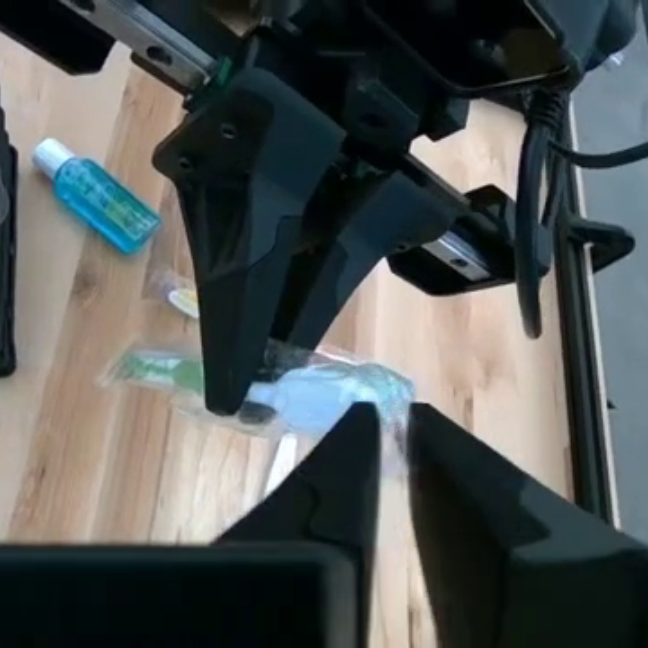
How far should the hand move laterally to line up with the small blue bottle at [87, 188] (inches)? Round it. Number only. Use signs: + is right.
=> -7
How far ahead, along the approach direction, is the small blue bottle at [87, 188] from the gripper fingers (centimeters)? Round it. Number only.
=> 30
